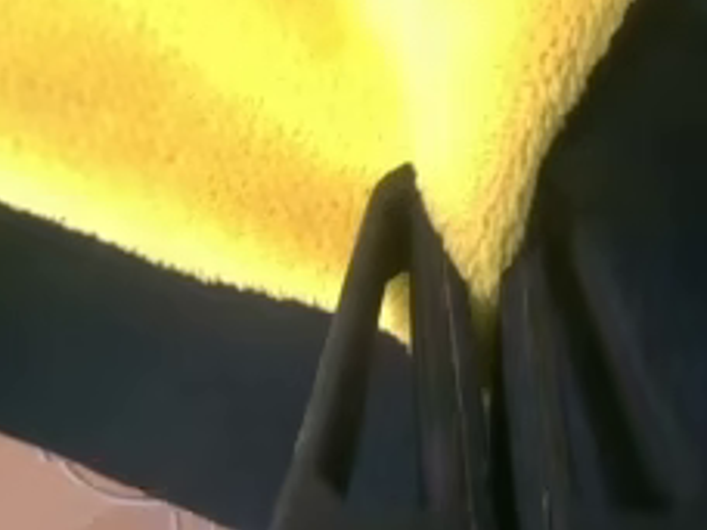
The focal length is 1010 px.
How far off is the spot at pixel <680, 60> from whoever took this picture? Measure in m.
I'd estimate 0.197 m.
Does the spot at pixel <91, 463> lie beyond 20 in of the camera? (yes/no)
No
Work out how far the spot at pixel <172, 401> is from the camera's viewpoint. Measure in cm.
Estimated at 28.3 cm.
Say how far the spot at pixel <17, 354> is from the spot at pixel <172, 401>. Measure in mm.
About 54 mm.
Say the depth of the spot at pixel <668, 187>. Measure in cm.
Close to 20.6 cm.
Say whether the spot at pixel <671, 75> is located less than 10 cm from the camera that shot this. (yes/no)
No
